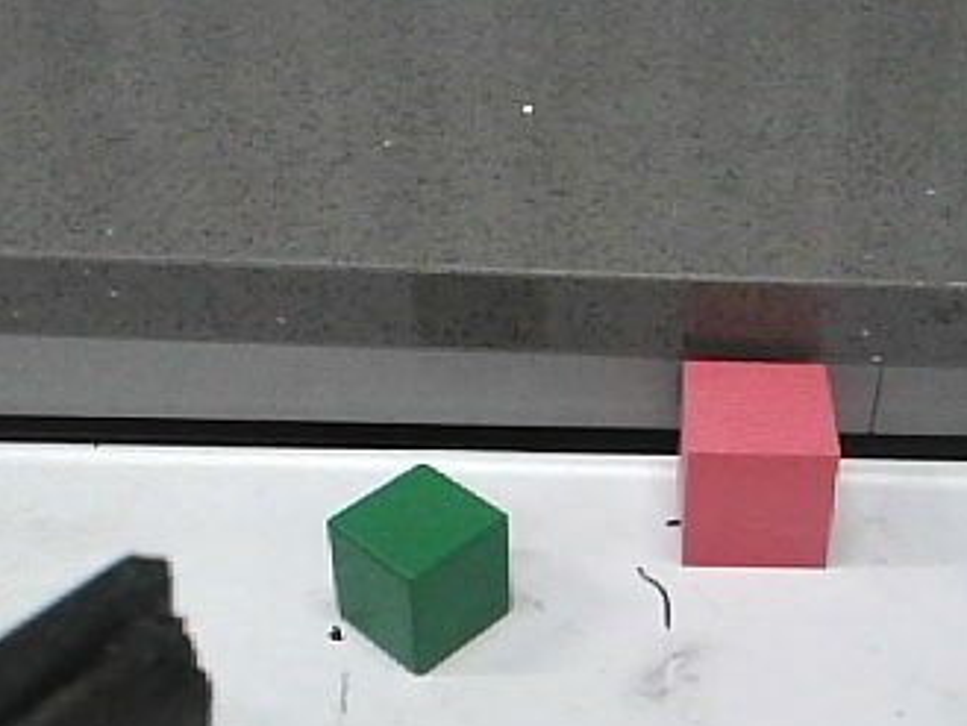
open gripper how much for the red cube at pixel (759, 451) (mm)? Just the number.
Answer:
59
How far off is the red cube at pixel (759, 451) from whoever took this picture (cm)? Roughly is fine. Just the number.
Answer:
55
